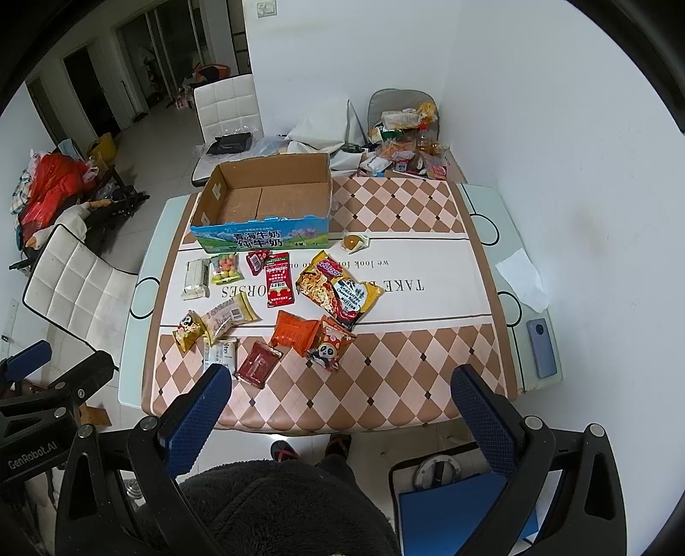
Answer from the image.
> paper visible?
Yes.
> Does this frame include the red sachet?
Yes.
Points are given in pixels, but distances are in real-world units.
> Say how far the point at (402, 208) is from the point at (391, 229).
94 millimetres.
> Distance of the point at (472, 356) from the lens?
562 millimetres.
